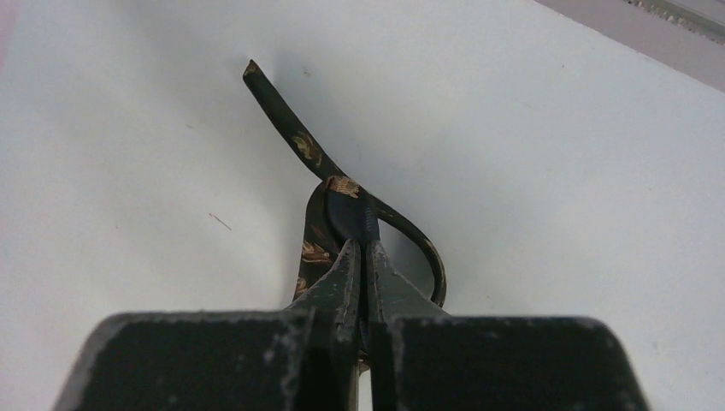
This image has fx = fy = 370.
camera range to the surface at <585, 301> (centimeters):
21.8
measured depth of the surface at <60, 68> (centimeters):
35.7
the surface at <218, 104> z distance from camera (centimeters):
29.5
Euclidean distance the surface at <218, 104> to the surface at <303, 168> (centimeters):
9.2
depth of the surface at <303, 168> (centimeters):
27.4
